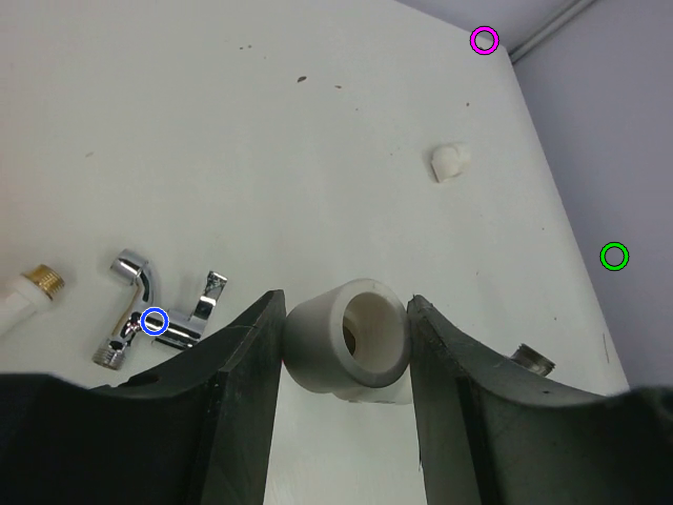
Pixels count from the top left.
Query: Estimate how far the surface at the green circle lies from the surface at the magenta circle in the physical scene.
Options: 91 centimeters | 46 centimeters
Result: 46 centimeters
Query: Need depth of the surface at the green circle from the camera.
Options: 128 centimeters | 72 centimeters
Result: 72 centimeters
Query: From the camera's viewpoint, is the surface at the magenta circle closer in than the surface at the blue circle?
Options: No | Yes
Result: No
